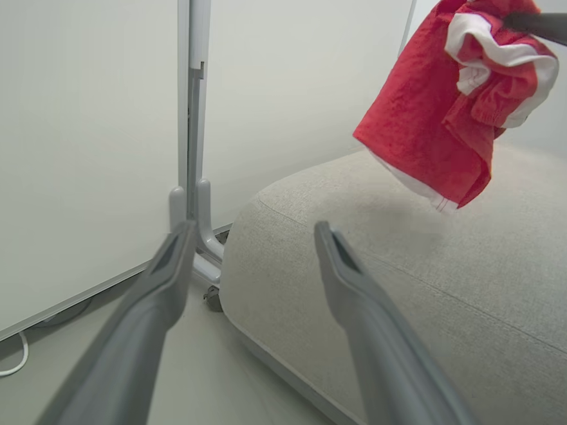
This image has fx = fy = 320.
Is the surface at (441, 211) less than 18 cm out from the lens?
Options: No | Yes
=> No
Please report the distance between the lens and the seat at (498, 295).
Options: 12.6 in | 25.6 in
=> 12.6 in
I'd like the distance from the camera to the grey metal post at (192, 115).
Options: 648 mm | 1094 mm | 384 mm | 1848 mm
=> 648 mm
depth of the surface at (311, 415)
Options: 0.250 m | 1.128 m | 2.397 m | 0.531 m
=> 0.531 m
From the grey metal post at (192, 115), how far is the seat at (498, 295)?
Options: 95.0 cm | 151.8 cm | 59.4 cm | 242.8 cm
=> 59.4 cm
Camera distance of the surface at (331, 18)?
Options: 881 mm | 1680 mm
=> 881 mm
